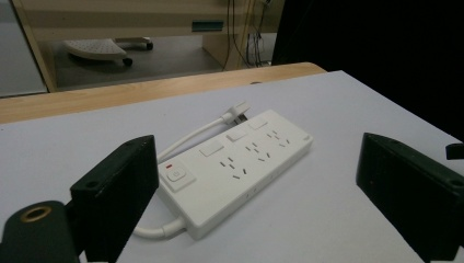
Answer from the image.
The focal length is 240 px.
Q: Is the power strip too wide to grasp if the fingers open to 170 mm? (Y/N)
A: N
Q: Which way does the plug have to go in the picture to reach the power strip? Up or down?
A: Down
